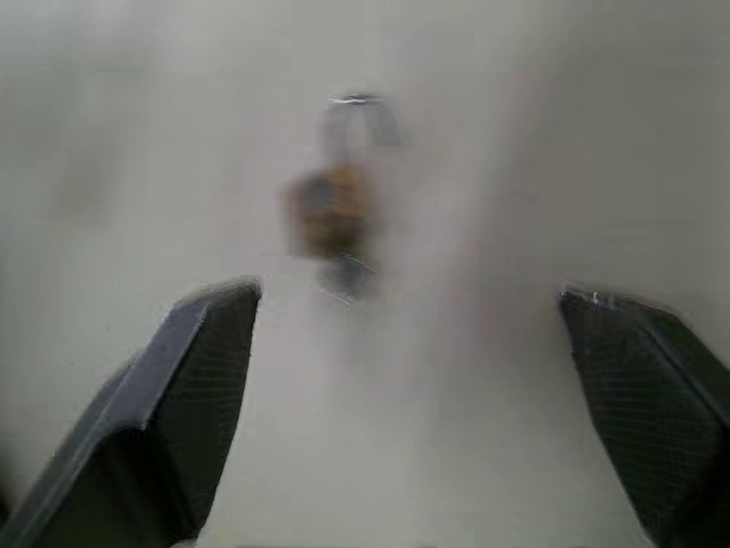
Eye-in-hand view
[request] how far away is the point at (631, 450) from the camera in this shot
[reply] 7.3 cm
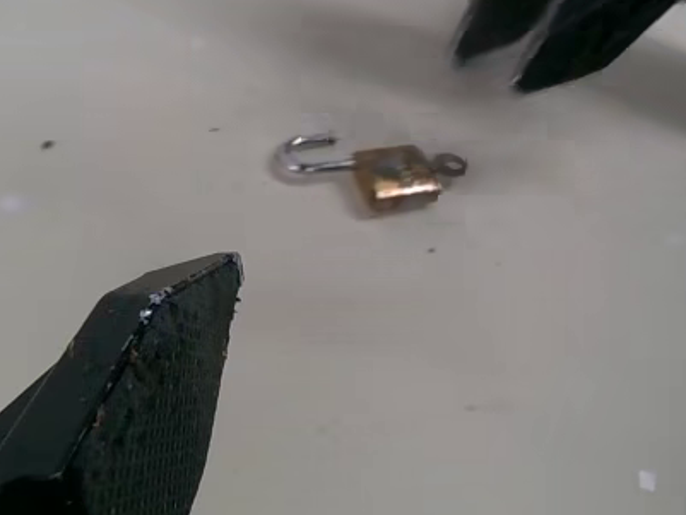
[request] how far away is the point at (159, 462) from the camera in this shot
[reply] 7.4 cm
